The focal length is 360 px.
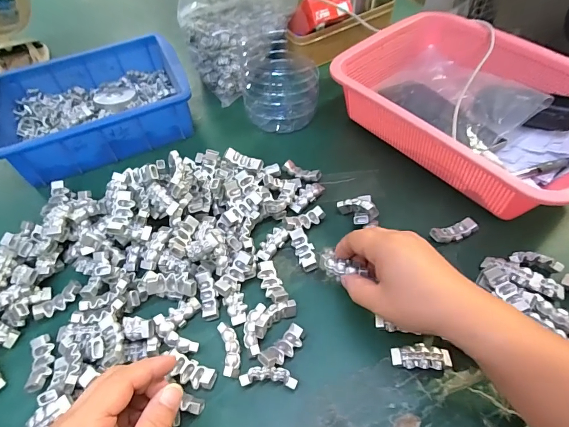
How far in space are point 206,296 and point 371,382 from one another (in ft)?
0.559

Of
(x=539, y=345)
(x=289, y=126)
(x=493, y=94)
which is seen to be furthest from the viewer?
(x=289, y=126)

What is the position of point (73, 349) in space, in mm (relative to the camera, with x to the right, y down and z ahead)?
(-186, 120, 308)

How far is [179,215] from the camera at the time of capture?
0.380 meters

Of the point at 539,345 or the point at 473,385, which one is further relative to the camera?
the point at 473,385

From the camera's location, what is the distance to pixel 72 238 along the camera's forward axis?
14.62 inches

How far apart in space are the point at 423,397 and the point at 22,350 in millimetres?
363

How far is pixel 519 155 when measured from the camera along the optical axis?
430 millimetres

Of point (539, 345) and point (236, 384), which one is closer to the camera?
point (539, 345)

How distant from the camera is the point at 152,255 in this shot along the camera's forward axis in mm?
356

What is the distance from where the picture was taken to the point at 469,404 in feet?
0.990

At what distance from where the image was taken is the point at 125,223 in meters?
0.360

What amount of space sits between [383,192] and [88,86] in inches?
18.02

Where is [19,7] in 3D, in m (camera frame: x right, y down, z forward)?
(-0.433, -0.337, 0.565)

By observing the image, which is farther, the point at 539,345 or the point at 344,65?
the point at 344,65

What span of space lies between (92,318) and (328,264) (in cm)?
22.5

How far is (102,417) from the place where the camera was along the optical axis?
209 mm

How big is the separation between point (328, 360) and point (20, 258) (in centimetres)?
33.2

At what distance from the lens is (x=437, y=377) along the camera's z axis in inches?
12.31

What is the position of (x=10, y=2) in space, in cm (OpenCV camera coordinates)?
(-43.5, -33.5, 54.8)

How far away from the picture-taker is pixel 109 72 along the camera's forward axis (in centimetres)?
53.4

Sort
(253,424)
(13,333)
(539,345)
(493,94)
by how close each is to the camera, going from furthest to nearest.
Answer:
(493,94)
(13,333)
(253,424)
(539,345)

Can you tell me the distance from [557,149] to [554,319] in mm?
210
